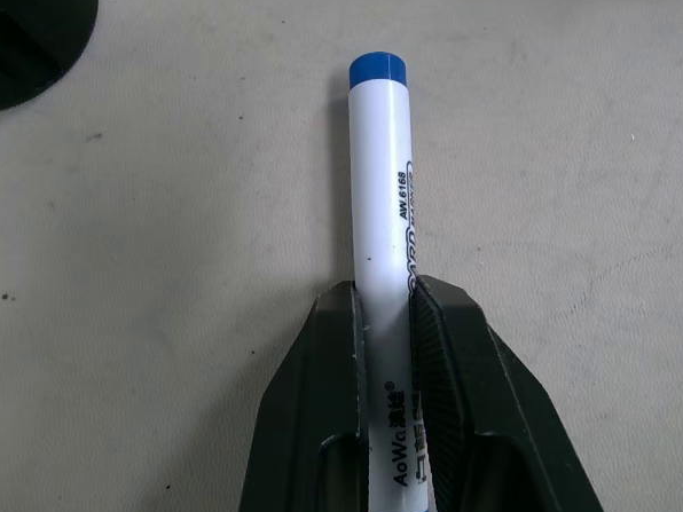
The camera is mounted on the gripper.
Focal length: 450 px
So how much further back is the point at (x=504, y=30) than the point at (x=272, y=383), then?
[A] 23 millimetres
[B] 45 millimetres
[B] 45 millimetres
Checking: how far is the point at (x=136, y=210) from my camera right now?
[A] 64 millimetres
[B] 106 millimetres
[B] 106 millimetres
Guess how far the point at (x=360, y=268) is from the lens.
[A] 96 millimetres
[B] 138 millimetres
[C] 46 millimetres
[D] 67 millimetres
[A] 96 millimetres
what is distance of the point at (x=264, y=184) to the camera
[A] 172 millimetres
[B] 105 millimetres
[B] 105 millimetres
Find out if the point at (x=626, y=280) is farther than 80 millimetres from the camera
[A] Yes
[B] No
[A] Yes
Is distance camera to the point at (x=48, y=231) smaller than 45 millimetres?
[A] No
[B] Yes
[A] No
